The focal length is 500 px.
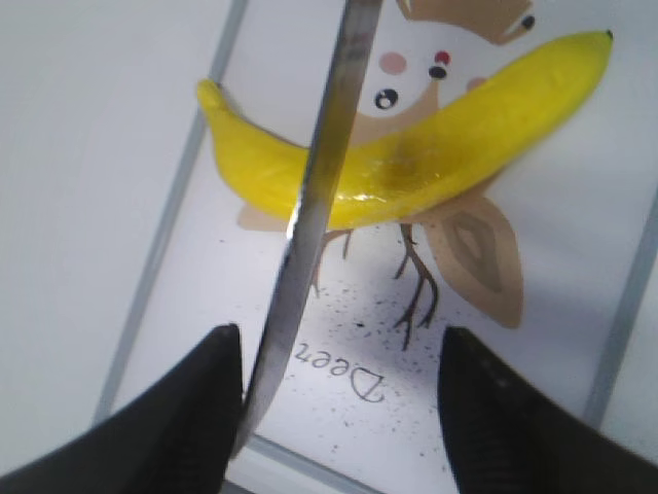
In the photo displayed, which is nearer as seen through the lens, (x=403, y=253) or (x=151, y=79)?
(x=403, y=253)

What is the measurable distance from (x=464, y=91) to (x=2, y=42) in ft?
0.846

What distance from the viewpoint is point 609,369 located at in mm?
223

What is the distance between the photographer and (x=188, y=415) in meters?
0.082

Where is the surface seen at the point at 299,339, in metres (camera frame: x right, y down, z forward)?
(-0.016, 0.053, 0.247)

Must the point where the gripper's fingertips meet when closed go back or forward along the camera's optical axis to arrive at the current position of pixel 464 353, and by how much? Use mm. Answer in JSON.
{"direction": "back", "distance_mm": 18}

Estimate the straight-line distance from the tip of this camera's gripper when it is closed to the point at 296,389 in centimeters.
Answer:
13.5

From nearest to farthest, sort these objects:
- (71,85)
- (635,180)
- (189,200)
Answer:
(635,180), (189,200), (71,85)

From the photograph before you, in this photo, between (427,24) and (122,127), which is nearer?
(427,24)

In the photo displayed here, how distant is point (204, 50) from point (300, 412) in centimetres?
19.0

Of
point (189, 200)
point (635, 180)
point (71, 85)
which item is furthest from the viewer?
point (71, 85)

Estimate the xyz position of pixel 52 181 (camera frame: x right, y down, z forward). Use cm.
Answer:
(-15.3, -2.7, 28.0)

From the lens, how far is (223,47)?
25.8 cm

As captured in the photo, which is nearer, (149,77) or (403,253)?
(403,253)

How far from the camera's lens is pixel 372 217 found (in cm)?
21.2

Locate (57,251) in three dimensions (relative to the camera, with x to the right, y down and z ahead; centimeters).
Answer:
(-15.0, 1.1, 27.8)

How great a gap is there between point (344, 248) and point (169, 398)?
16.3cm

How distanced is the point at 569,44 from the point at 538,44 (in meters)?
0.028

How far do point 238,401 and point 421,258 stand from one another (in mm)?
142

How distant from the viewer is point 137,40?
0.898ft

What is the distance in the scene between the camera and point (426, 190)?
206mm

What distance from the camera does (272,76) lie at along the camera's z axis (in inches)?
9.97

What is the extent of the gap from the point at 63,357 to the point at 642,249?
0.959 feet

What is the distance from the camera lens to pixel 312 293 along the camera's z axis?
24.6 centimetres

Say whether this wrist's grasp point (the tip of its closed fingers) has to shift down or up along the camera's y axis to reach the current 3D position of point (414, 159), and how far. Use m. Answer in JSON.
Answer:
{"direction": "up", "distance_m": 0.062}

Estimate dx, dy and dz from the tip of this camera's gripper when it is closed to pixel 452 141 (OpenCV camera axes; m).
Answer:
(0.047, -0.069, 0.084)

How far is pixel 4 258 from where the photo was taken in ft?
0.932
